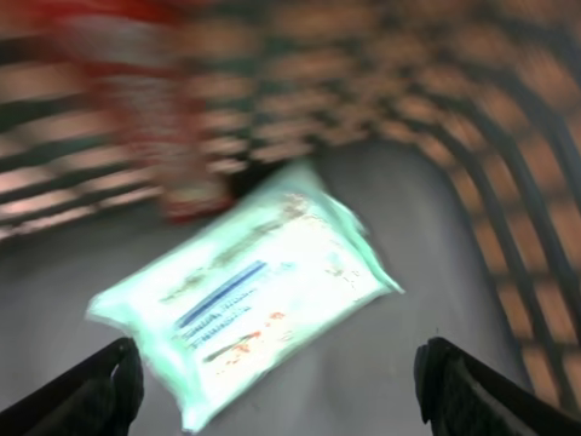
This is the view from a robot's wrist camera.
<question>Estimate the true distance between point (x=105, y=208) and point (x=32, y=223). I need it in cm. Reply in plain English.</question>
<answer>About 3.0 centimeters, straight-line.</answer>
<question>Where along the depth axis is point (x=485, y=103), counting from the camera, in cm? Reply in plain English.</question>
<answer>Looks like 17.0 centimeters.</answer>
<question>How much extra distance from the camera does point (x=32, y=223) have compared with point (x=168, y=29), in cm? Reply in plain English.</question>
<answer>Roughly 7.5 centimeters farther from the camera.</answer>
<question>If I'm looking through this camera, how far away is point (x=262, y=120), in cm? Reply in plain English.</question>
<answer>Estimated at 15.6 centimeters.</answer>
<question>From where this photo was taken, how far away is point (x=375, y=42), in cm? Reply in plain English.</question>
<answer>It's roughly 13.3 centimeters from the lens.</answer>
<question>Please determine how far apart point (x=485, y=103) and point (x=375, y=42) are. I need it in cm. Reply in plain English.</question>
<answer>The distance is about 6.7 centimeters.</answer>
